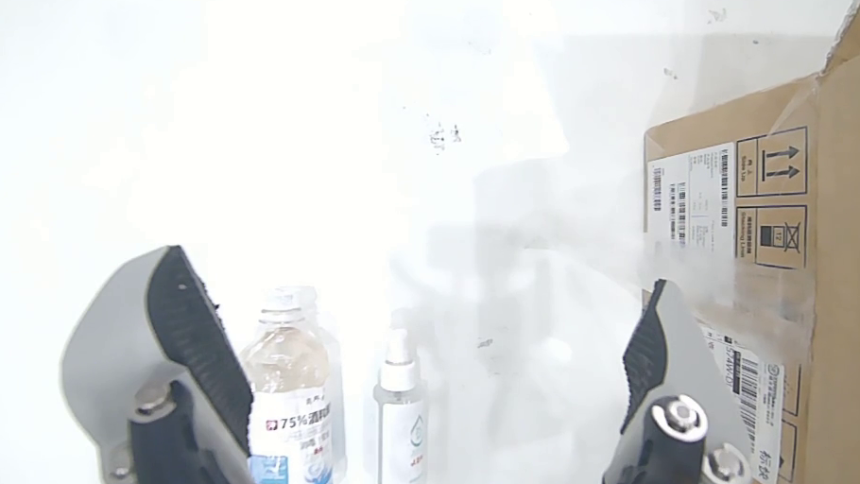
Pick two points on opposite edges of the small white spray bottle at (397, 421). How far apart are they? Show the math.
Actual span ≈ 3.7 cm
Endpoints: (377, 421), (426, 421)
Span in the image = 426 - 377 = 49 px
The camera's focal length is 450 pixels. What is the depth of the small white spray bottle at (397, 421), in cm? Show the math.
Distance = focal length * actual span / span in the image = 450 * 3.7 / 49 = 34.0 cm
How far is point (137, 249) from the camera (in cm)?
33.9
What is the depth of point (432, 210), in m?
0.353
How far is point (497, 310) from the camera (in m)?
0.365
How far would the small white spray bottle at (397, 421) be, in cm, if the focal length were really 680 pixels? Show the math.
Distance = focal length * actual span / span in the image = 680 * 3.7 / 49 = 51.3 cm
